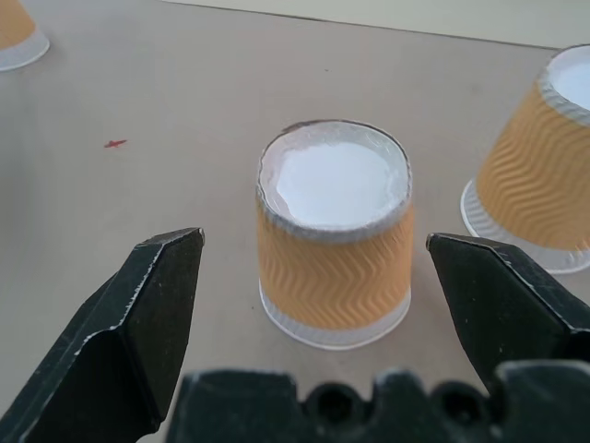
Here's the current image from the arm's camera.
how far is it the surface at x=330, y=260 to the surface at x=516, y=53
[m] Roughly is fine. about 0.29 meters
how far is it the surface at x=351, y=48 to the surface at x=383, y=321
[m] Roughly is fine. about 0.26 meters
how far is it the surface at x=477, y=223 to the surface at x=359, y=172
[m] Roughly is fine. about 0.10 meters
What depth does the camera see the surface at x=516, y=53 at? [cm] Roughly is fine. about 30 centimeters
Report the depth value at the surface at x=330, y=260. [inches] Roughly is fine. about 5 inches
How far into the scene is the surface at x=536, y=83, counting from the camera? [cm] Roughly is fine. about 15 centimeters
